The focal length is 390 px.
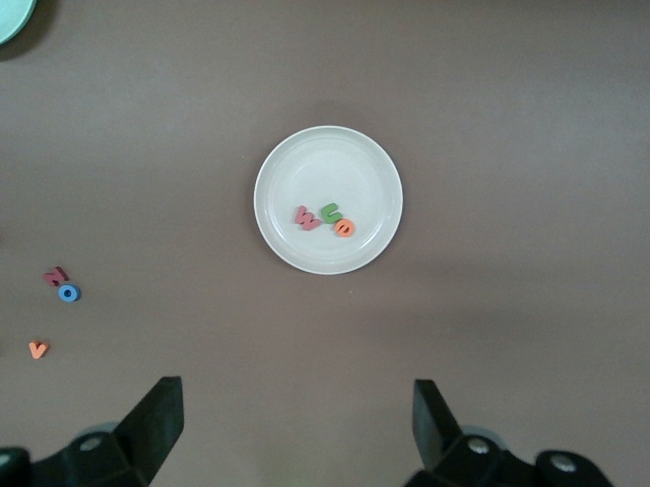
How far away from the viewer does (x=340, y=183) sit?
1.762ft

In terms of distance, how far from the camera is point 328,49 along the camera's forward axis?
510 mm

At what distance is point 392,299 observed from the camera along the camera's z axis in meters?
0.58

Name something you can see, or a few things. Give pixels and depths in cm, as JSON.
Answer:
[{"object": "beige plate", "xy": [305, 163], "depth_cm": 52.9}]

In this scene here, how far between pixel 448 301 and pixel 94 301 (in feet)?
1.69

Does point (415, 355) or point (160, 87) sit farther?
point (415, 355)

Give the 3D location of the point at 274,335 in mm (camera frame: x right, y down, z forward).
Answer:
(-78, 134, 583)

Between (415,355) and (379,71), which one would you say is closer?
(379,71)

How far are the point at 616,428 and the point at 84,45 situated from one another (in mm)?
966

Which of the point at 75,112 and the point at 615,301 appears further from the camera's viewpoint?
the point at 615,301

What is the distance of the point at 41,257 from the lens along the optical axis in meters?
0.55

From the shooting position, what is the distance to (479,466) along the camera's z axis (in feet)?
0.32

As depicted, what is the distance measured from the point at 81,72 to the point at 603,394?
2.932 feet

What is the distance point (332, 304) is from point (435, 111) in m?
0.31

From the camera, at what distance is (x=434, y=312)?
0.58 meters

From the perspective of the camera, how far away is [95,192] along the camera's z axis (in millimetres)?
534

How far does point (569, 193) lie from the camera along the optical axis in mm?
557

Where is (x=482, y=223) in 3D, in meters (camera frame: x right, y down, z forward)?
(0.222, -0.031, 0.561)
